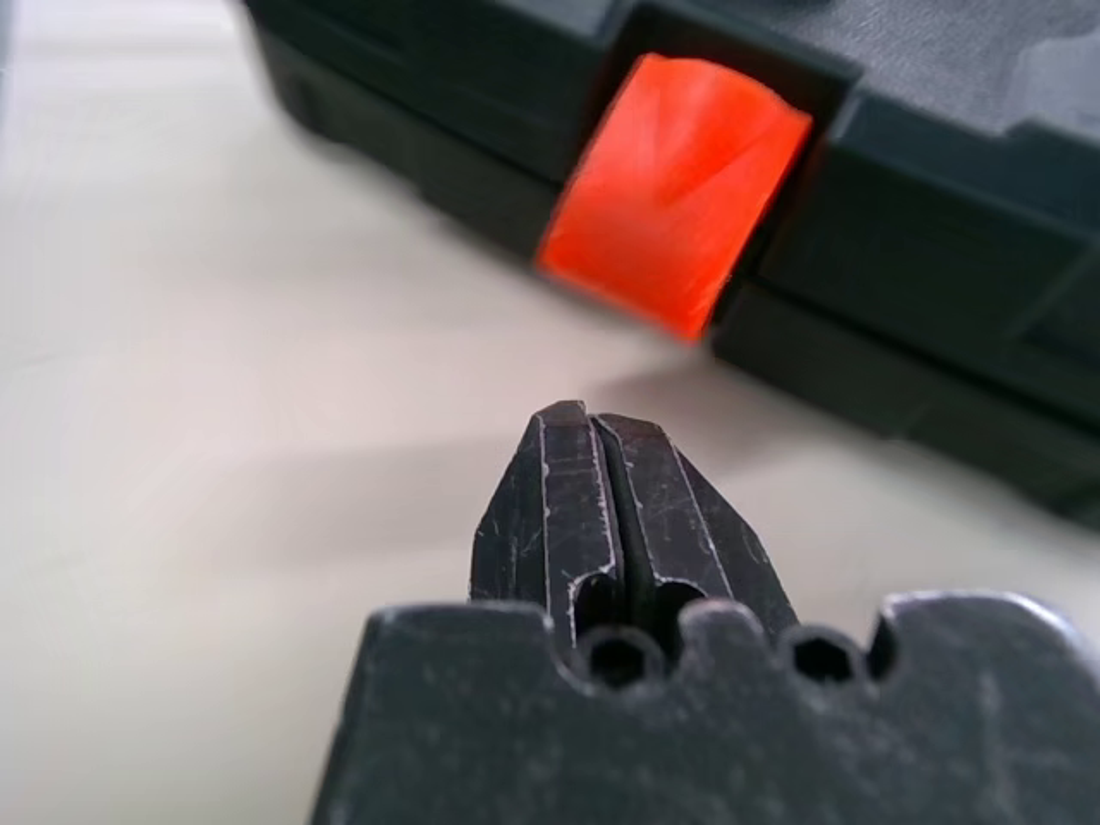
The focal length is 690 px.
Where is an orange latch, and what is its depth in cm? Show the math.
Location: (678, 188)
Edge pixels: (610, 303), (733, 71)
Span in the image = sqrt((733 - 610)**2 + (303 - 71)**2) = 263 px
Actual span ~ 3.6 cm
Distance from the camera = focal length * actual span / span in the image = 690 * 3.6 / 263 = 9.4 cm
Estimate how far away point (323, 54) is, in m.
0.139
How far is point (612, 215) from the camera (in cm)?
9.7
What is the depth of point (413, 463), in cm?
12.3
